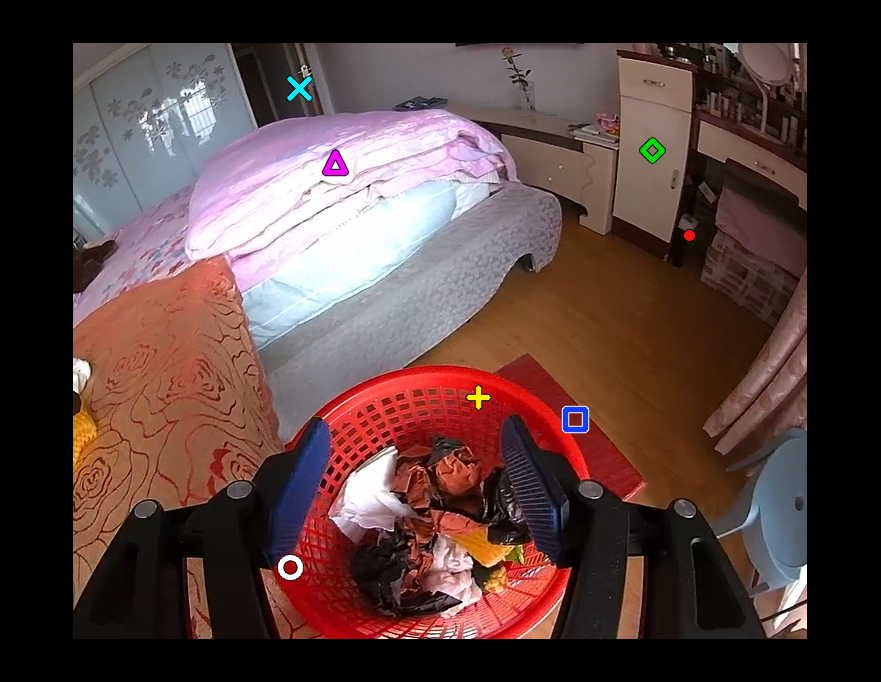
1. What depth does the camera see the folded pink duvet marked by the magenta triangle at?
682 millimetres
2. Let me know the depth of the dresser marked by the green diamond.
906 millimetres
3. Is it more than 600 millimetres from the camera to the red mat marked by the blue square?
Nope
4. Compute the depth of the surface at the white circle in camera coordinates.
165 millimetres
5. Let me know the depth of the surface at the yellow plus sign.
254 millimetres
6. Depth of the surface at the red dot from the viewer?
1011 millimetres
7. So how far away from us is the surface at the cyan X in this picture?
2762 millimetres
